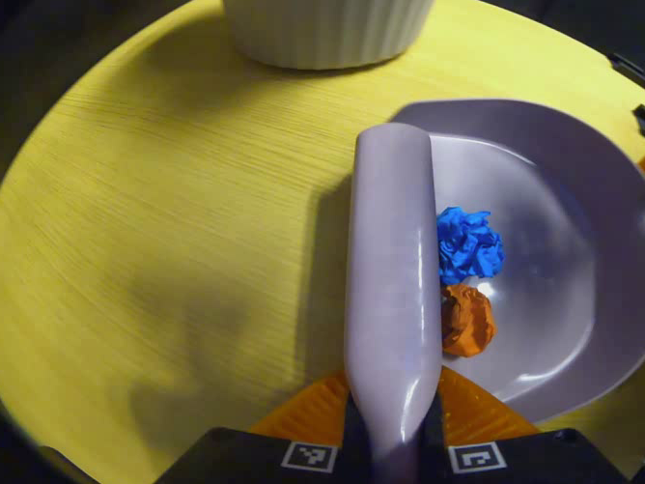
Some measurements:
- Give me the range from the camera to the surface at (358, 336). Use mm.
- It's 113 millimetres away.
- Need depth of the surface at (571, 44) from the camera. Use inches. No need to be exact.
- Estimated at 9 inches.
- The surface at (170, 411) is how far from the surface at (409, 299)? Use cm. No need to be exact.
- Best guess: 18 centimetres.
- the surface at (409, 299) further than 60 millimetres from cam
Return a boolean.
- True
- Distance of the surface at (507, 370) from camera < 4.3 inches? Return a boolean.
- False
